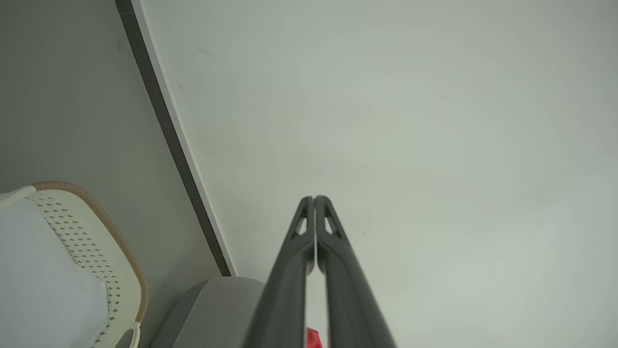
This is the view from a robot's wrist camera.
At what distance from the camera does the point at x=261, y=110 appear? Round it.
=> Around 64 centimetres.
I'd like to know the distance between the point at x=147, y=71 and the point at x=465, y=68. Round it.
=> Around 80 centimetres.
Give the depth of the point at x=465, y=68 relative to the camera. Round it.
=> Around 55 centimetres.
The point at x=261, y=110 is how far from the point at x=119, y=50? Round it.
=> Around 36 centimetres.
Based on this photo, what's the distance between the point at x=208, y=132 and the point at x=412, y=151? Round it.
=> Around 59 centimetres.
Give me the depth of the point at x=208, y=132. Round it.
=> Around 68 centimetres.
